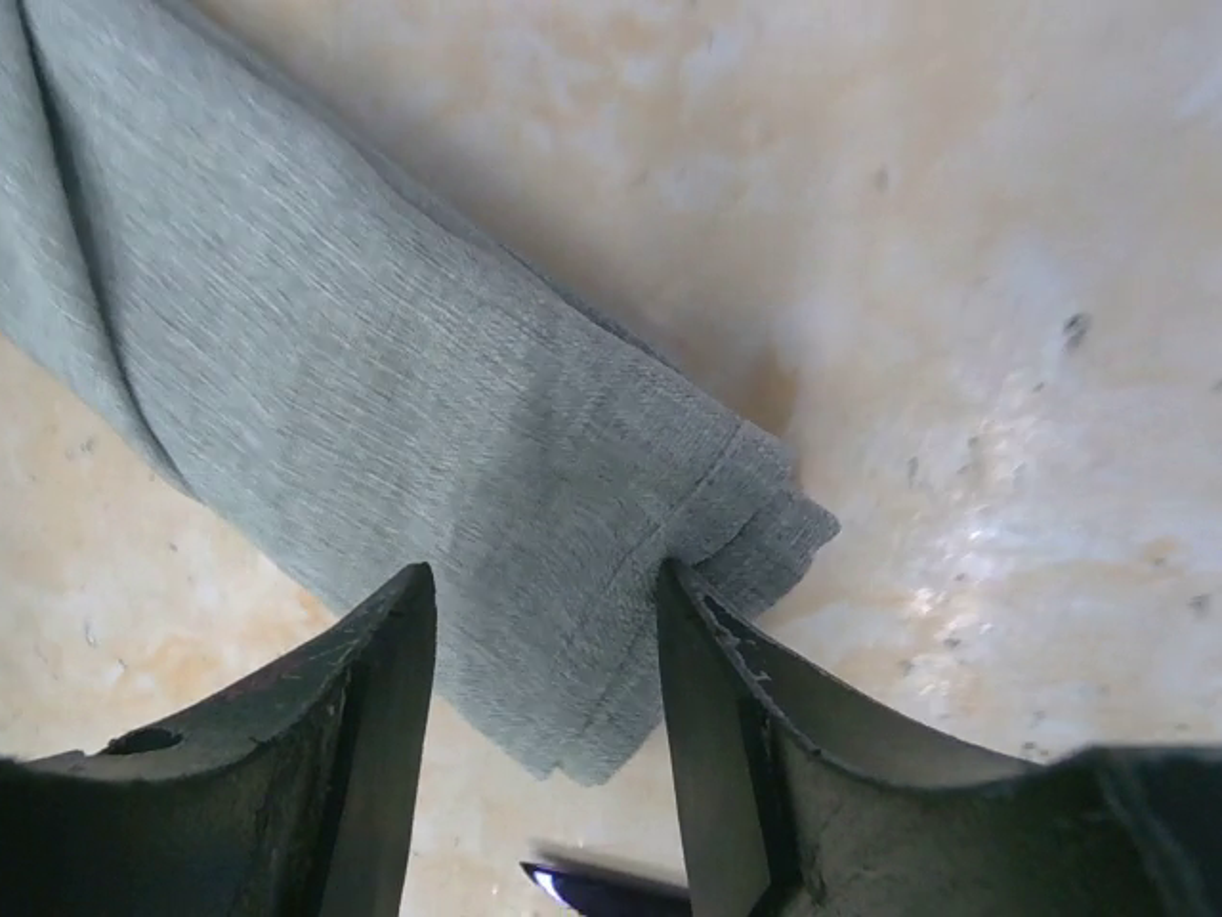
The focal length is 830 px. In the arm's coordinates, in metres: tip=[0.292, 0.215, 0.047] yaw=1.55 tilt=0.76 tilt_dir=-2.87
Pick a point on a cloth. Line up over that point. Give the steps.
Cloth: at (350, 373)
Going straight down, the gripper lands at: (559, 564)
Error right in the picture ≈ -0.042 m
Error up in the picture ≈ 0.035 m
Picture right, in the arm's axes = (cos(yaw), sin(yaw)) = (cos(1.55), sin(1.55)) = (0.021, 1.000)
Picture up, in the arm's axes = (-sin(yaw), cos(yaw)) = (-1.000, 0.021)
Move = error right × picture right + error up × picture up = -0.042 × (0.021, 1.000) + 0.035 × (-1.000, 0.021) = (-0.036, -0.041) m
New position = tip + move = (0.292, 0.215) + (-0.036, -0.041) = (0.256, 0.174) m
Length of the move = √((-0.036)² + (-0.041)²) = 0.055 m
Already lined up (within 0.02 m)? 0.055 ≥ 0.02, so no
